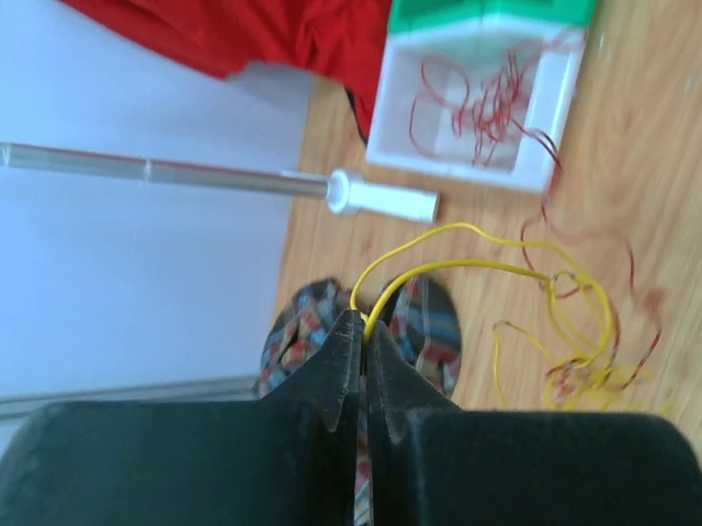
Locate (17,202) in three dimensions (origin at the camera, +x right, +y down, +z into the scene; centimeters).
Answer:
(-42.2, -7.7, 60.8)

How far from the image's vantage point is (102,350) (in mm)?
714

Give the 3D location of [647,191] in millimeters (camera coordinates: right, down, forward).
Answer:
(206, -50, 319)

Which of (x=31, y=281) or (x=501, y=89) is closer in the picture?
(x=501, y=89)

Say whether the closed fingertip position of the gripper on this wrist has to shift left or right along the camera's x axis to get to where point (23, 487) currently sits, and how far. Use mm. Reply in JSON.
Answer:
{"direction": "left", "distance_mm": 26}

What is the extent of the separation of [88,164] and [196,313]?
0.363 m

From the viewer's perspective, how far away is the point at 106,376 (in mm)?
729

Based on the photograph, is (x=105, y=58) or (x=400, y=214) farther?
(x=105, y=58)

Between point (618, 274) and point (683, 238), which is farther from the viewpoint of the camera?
point (618, 274)

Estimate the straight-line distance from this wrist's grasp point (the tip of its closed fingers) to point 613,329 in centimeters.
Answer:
26.4

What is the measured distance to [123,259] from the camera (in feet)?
2.272

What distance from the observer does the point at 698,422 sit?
28.6 cm

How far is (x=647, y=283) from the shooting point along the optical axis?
0.316 metres

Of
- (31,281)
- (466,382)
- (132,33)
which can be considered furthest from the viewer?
(31,281)

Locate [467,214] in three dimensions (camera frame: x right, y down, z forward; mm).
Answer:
(115, -48, 461)

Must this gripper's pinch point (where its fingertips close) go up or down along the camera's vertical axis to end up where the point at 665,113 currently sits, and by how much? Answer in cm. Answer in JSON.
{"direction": "up", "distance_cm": 12.1}

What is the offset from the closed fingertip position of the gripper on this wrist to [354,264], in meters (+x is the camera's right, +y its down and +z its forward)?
(0.001, -0.018, 0.478)

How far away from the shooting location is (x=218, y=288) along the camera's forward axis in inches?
30.78

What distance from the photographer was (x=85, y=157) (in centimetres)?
45.6

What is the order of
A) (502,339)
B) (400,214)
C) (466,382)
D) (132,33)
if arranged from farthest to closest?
1. (132,33)
2. (400,214)
3. (466,382)
4. (502,339)

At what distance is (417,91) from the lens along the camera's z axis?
468 mm

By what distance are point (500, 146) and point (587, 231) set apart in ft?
0.374

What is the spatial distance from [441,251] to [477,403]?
0.155m

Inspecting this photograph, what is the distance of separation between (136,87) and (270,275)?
1.141 ft

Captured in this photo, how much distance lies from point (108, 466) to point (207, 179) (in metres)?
0.518

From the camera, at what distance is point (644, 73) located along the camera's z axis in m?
0.324

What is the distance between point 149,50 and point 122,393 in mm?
501
